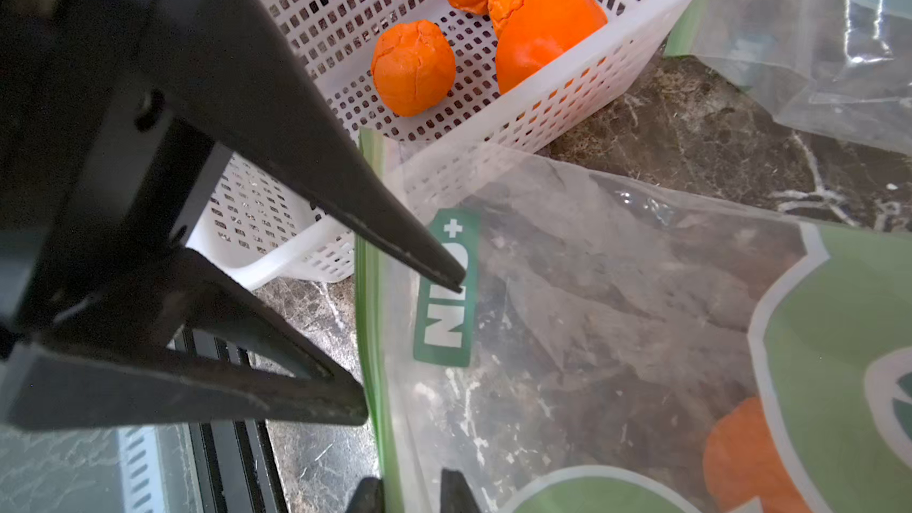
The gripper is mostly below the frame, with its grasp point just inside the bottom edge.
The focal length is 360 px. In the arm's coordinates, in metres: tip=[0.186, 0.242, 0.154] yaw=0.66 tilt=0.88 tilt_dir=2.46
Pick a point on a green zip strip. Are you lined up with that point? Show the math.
Green zip strip: at (388, 471)
Spot straight below the gripper: (413, 493)
Offset right in the picture: about -0.004 m
Offset up in the picture: about 0.005 m
Picture right, in the arm's axes = (cos(yaw), sin(yaw)) = (cos(0.66), sin(0.66)) = (0.790, 0.613)
Picture up, in the arm's axes = (-sin(yaw), cos(yaw)) = (-0.613, 0.790)
Move = offset right * picture right + offset up * picture up = -0.004 * (0.790, 0.613) + 0.005 * (-0.613, 0.790) = (-0.006, 0.001) m
Goal = tip + move = (0.186, 0.242) + (-0.006, 0.001) = (0.180, 0.243) m
Length of the move = sqrt((-0.006)^2 + 0.001^2) = 0.006 m
Lined up (within 0.02 m)? 0.006 < 0.02, so yes
